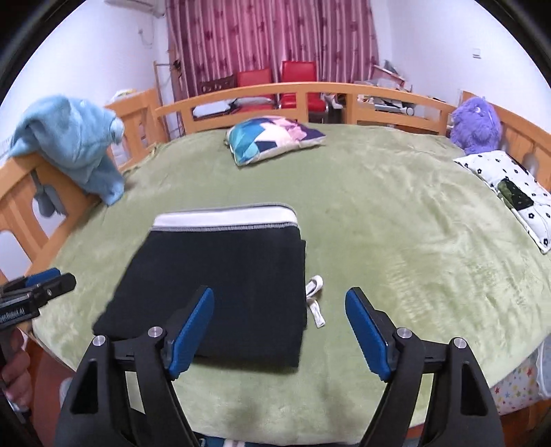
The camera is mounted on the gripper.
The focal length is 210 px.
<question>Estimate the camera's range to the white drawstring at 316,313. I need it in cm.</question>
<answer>28.6 cm.</answer>
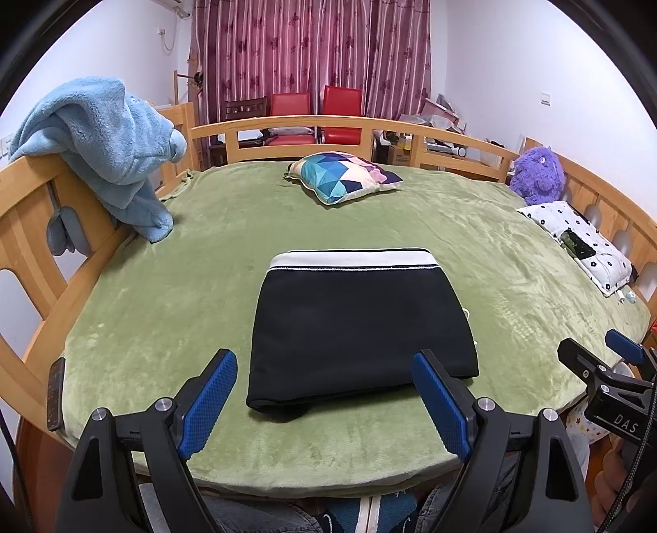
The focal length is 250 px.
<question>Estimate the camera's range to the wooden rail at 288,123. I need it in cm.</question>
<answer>100.8 cm.</answer>
